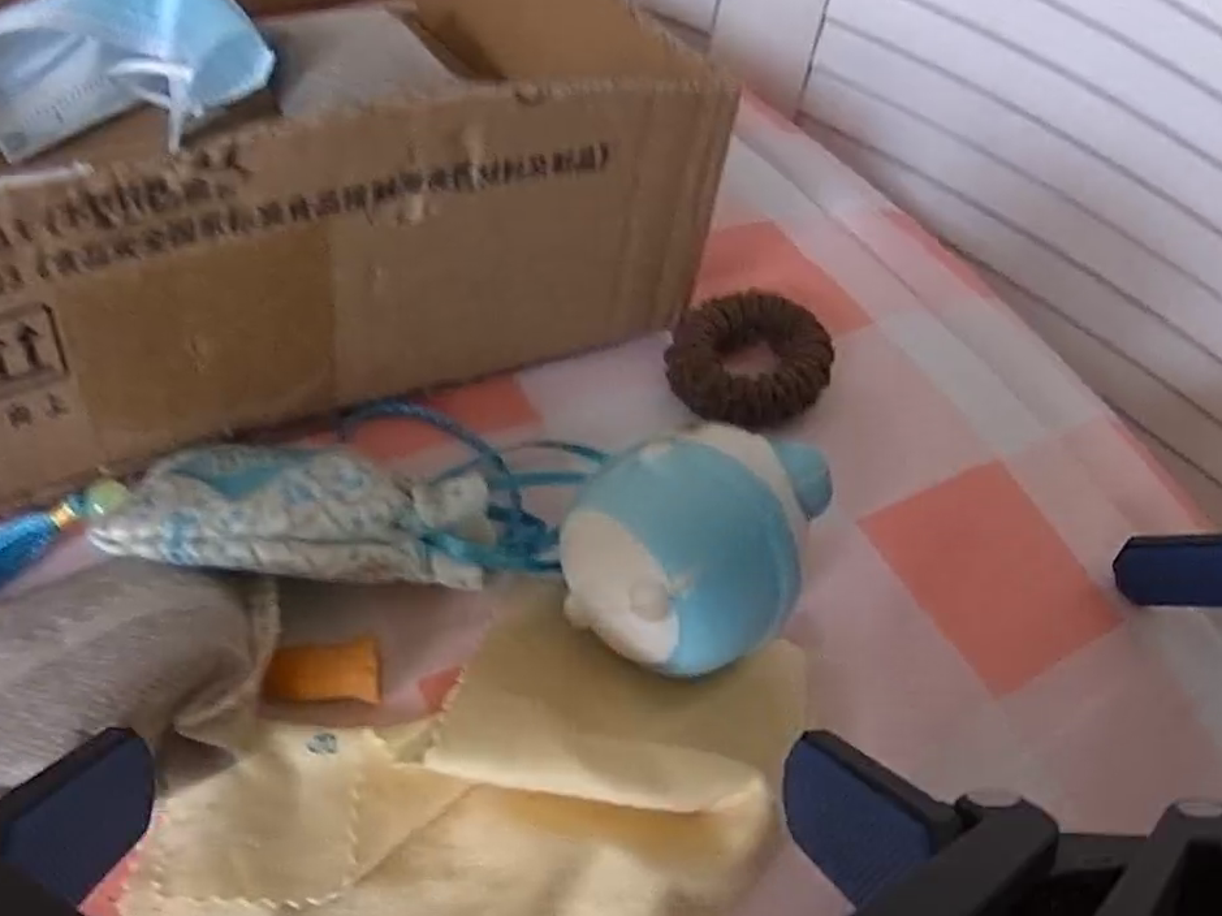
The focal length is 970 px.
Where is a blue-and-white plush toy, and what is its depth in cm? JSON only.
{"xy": [678, 541], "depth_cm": 16.3}
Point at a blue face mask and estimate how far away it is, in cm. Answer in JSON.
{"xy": [50, 65], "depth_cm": 28.2}
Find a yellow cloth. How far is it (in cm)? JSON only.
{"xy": [534, 841], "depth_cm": 15.1}
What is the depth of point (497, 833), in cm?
15.3
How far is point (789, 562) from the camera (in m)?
0.17
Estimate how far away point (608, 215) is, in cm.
21.0
